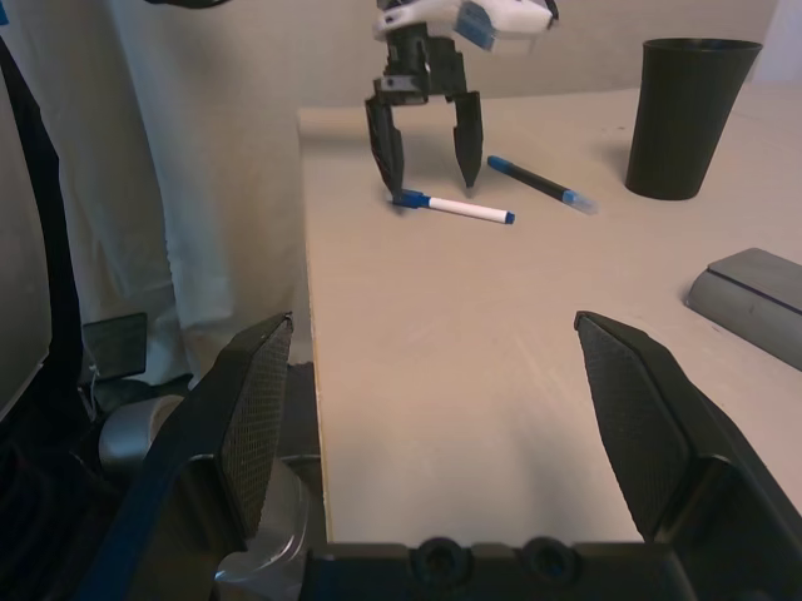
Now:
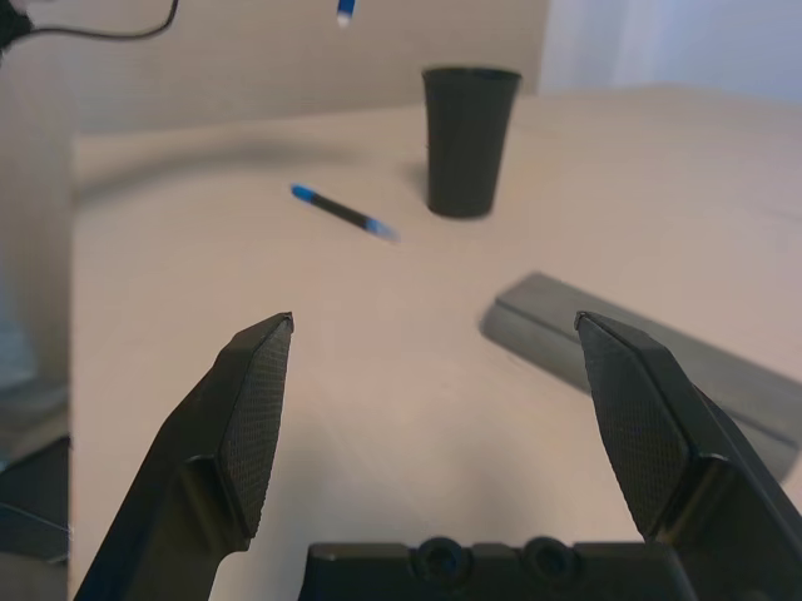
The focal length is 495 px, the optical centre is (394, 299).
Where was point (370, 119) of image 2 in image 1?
[565, 103]
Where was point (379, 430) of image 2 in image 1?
[576, 369]
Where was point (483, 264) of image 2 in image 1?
[687, 242]
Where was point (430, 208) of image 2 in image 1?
[629, 188]
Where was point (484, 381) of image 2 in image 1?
[685, 346]
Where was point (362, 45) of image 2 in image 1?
[559, 32]
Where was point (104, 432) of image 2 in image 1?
[339, 332]
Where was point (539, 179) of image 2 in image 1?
[757, 167]
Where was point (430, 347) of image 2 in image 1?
[628, 309]
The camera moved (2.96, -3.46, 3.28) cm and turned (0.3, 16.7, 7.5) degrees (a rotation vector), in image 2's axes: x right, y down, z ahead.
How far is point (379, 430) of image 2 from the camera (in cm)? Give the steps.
In image 1: (576, 369)
Lens distortion: small
Without the rotation = (576, 369) rotated by (-0.3, -16.7, -7.5) degrees = (432, 353)
Shift in y = 353 - 430 = -77 px
Pixels from centre = 353 - 299 = 54 px
Depth = (focal length × move down - pixels from centre × move ahead) / shift = (495 × (-3.46) - 54 × 3.28) / (-77) = (-1712.7 - 177.12) / (-77) = -1889.82 / (-77) = 24.5 cm
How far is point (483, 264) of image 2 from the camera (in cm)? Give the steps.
In image 1: (687, 242)
Lens distortion: small
Without the rotation = (687, 242) rotated by (-0.3, -16.7, -7.5) degrees = (509, 226)
Shift in y = 226 - 264 = -38 px
Pixels from centre = 226 - 299 = -73 px
Depth = (focal length × move down - pixels from centre × move ahead) / shift = (495 × (-3.46) - (-73) × 3.28) / (-38) = (-1712.7 - (-239.44)) / (-38) = -1473.26 / (-38) = 38.8 cm
